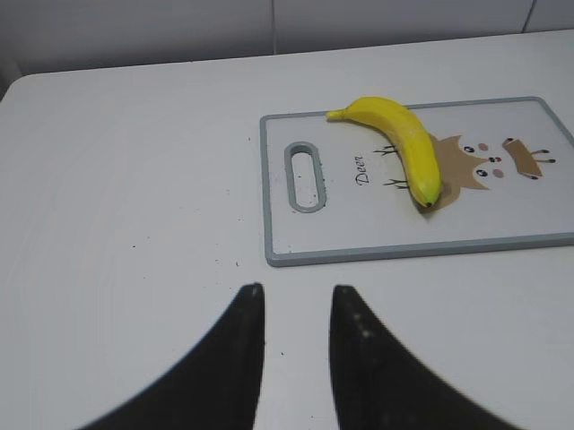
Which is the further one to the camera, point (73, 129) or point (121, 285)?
point (73, 129)

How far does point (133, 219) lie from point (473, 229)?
338mm

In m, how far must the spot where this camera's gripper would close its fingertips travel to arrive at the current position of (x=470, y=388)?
0.274

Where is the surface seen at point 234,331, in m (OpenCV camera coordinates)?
(-0.011, 0.027, 0.091)

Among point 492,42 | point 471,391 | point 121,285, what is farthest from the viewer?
point 492,42

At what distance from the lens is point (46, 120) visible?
1.857 ft

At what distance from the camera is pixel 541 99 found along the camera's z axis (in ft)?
1.826

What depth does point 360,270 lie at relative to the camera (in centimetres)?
40.5

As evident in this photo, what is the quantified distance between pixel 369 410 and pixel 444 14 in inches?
28.18

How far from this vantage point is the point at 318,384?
0.338 m

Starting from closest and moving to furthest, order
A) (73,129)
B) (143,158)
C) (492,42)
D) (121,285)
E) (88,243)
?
(121,285)
(88,243)
(143,158)
(73,129)
(492,42)

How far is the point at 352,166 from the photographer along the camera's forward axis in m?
0.492

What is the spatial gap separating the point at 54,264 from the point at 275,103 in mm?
321

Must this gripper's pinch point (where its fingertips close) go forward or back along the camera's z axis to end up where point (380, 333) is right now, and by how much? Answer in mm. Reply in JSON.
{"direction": "back", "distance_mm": 29}

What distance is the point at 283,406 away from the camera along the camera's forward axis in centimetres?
32.8

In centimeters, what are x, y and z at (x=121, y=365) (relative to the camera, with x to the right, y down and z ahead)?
(-13.3, 12.9, 35.2)

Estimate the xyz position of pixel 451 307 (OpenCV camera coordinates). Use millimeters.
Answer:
(138, 90, 378)

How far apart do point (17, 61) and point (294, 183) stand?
19.69 inches

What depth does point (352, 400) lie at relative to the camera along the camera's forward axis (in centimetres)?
8.8

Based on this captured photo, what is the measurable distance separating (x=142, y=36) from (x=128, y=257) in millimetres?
389

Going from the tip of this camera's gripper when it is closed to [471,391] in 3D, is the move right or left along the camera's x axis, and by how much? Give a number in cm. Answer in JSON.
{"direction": "right", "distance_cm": 13.4}

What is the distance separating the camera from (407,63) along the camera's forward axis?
0.635m

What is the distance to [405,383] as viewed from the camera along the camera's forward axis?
73 mm

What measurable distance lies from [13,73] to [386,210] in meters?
0.614

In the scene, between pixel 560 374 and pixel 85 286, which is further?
pixel 85 286

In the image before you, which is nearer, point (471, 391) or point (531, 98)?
point (471, 391)

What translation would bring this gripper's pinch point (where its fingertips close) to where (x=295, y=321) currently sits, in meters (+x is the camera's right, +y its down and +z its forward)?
(0.003, 0.068, 0.253)
